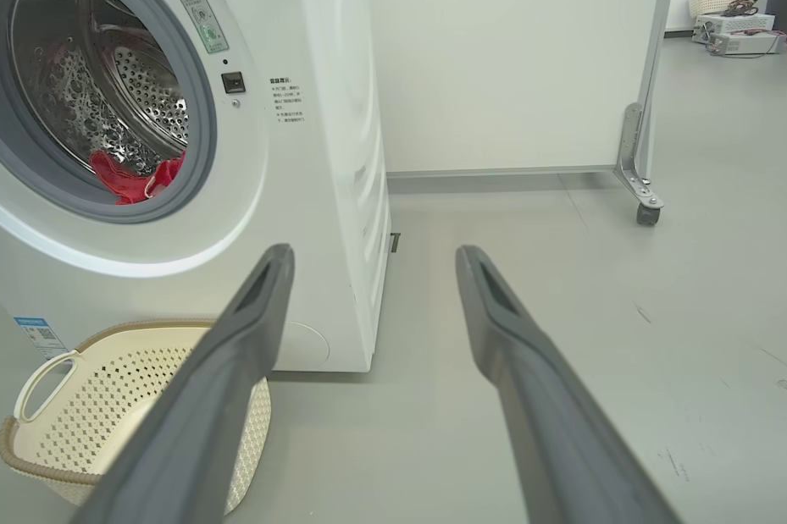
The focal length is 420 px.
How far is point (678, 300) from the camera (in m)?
0.730
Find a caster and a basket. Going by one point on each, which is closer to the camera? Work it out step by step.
Caster: at (647, 213), depth ≈ 91.1 cm
Basket: at (59, 442), depth ≈ 53.5 cm
Comparison: 53.5 < 91.1
Closer: basket
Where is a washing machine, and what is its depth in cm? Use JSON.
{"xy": [52, 40], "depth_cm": 58.7}
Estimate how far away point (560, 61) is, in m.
0.901
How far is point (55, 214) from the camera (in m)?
0.566
